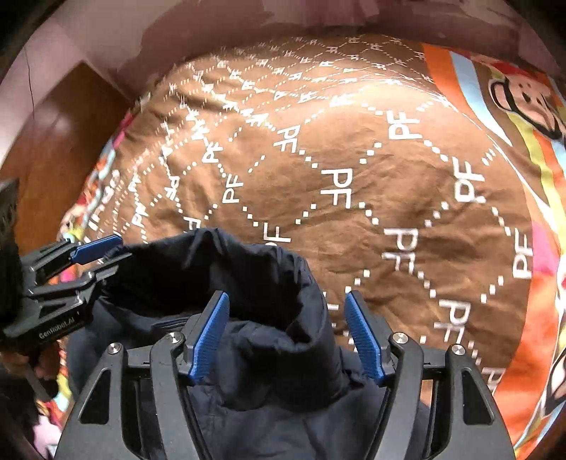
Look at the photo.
Prompt: Need the farther of point column 383, row 357 and point column 339, row 67 from the camera. Reply in plain English.
Response: point column 339, row 67

Prompt: Let me know the depth of point column 102, row 197. Use centimeters. Reply in plain English.
Response: Around 41.0 centimeters.

Prompt: Point column 188, row 173 closer than 9.7 centimeters to the lens?
Response: Nope

